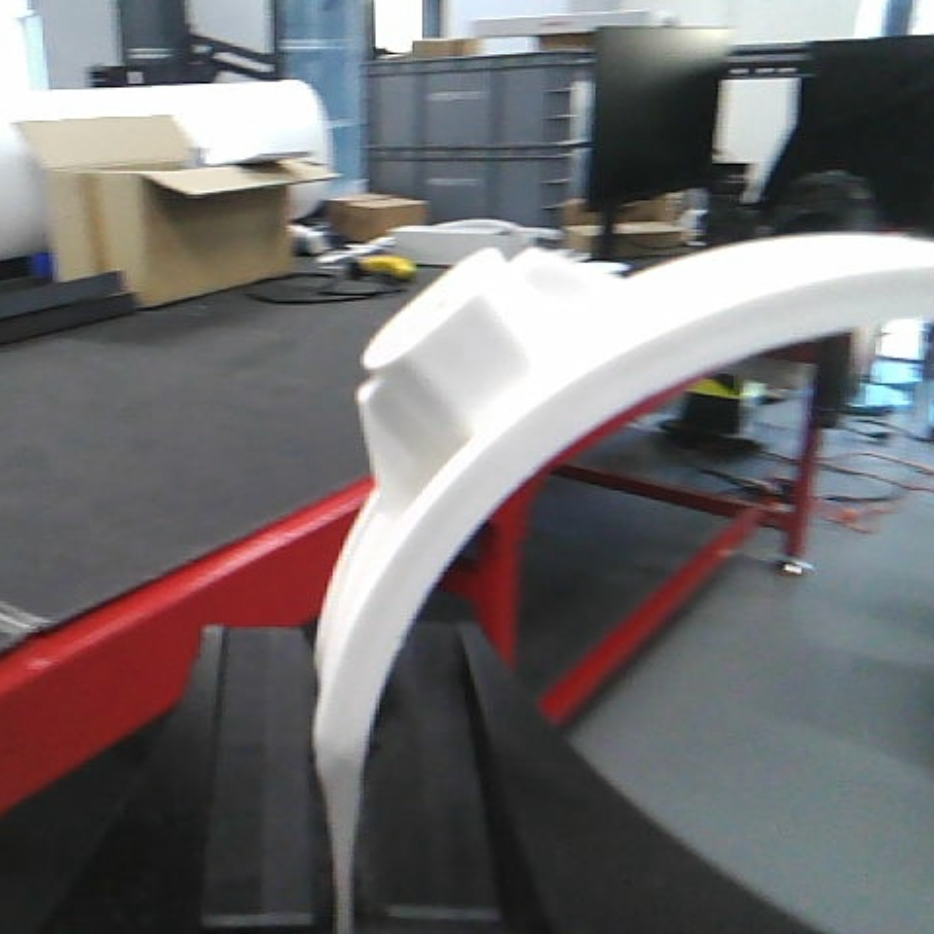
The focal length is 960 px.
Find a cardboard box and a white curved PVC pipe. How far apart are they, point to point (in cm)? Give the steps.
Cardboard box: at (362, 218), depth ≈ 230.7 cm
White curved PVC pipe: at (526, 351), depth ≈ 9.7 cm
Gap across the image ≈ 51.0 cm
Depth gap = 230.7 − 9.7 = 221.0 cm
Total distance = √(gap across the image² + depth gap²) = √(51.0² + 221.0²) = 226.8 cm
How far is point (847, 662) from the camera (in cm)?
189.9
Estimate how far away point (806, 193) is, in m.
1.947
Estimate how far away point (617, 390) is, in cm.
9.1
